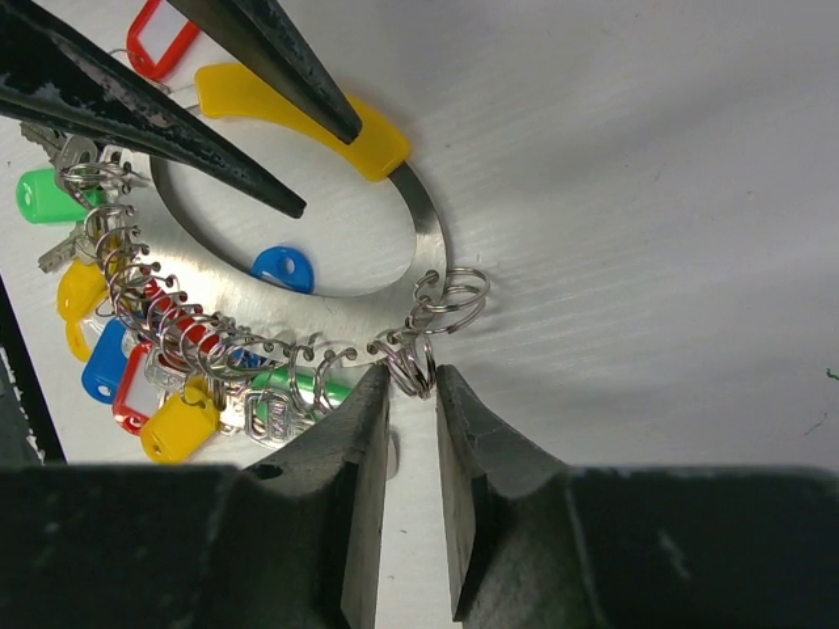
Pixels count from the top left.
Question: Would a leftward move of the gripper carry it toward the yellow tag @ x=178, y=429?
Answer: Yes.

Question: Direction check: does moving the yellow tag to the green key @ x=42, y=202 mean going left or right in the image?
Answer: Left.

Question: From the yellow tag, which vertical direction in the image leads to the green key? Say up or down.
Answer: Up.

